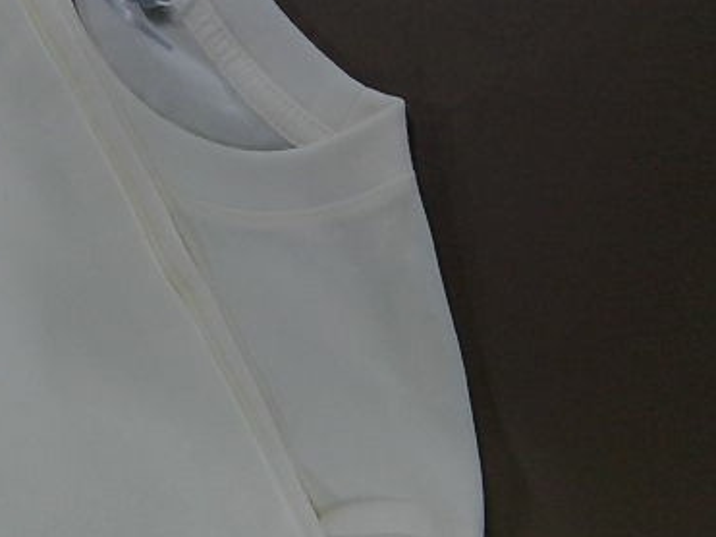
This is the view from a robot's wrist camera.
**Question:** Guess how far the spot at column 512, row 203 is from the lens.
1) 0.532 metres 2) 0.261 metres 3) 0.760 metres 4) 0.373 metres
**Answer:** 2)

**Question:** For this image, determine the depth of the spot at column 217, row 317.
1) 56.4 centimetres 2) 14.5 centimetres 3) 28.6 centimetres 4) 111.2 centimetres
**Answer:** 3)

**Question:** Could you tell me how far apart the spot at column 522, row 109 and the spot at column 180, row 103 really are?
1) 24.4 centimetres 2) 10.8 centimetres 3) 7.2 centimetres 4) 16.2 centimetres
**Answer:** 2)

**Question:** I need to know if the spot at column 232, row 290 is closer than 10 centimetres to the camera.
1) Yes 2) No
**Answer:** 2)

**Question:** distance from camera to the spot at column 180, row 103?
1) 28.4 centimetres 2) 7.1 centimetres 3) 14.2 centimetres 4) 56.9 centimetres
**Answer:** 1)

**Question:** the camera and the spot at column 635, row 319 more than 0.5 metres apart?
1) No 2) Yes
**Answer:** 1)

